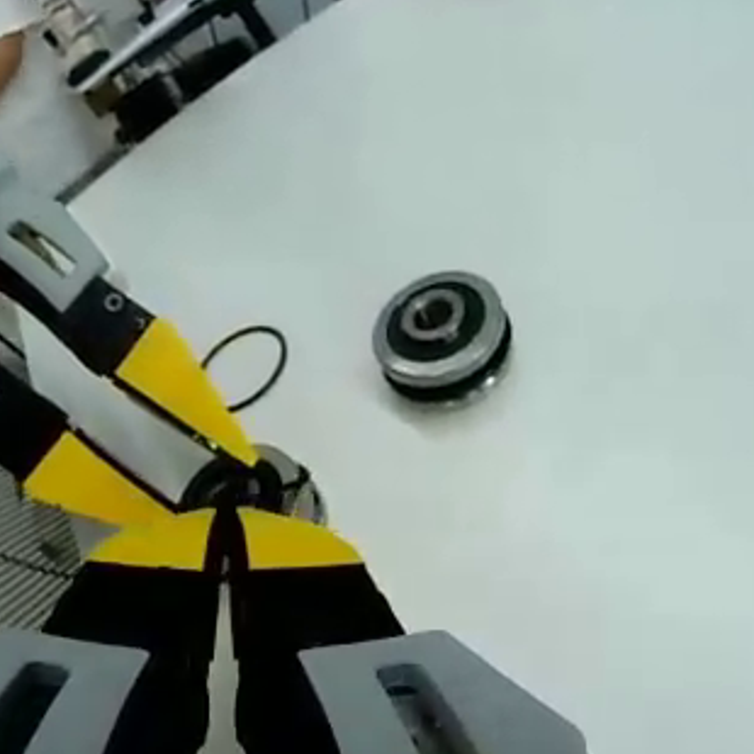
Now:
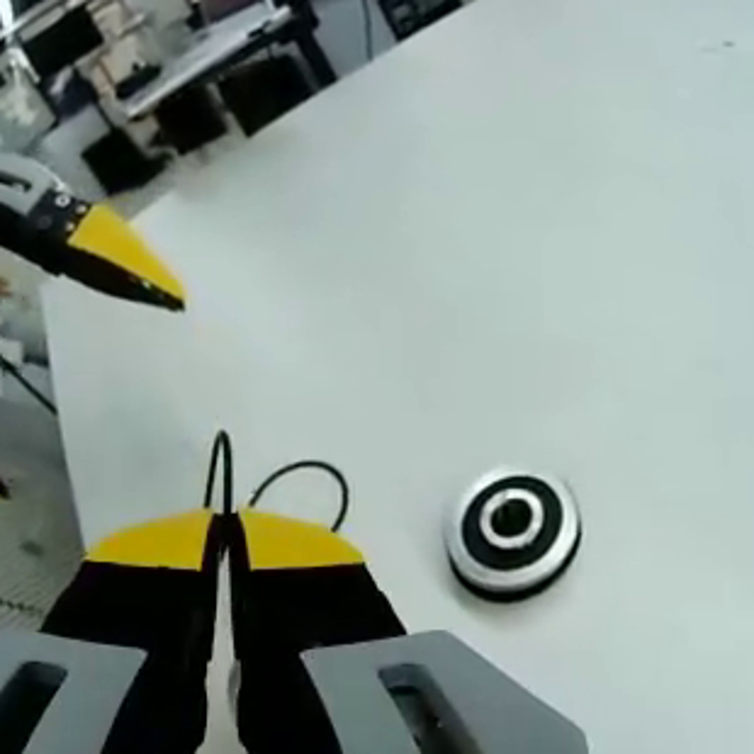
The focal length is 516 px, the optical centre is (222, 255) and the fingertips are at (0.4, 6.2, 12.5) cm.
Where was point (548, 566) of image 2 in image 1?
[478, 355]
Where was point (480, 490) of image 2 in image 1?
[403, 297]
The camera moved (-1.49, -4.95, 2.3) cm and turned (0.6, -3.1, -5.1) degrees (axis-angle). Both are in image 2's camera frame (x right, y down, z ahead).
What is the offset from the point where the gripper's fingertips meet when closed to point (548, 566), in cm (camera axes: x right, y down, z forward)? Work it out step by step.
Match in image 1: (478, 355)
Lens distortion: too large to triangulate
Estimated depth ≈ 10.0 cm
Right of the camera ≈ 8.8 cm
Down from the camera ≈ 8.4 cm
From the fingertips = (right, down, depth) − fingertips = (8.8, 8.4, 10.0) − (0.4, 6.2, 12.5) = (8.4, 2.2, -2.5) cm
If I closed now, would that point be between the fingertips? no
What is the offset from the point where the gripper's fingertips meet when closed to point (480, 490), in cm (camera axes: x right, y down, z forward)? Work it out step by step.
Match in image 1: (403, 297)
Lens distortion: too large to triangulate
Estimated depth ≈ 13.2 cm
Right of the camera ≈ 7.9 cm
Down from the camera ≈ 7.2 cm
From the fingertips = (right, down, depth) − fingertips = (7.9, 7.2, 13.2) − (0.4, 6.2, 12.5) = (7.5, 1.0, 0.7) cm
If I closed now, would that point be between the fingertips? no
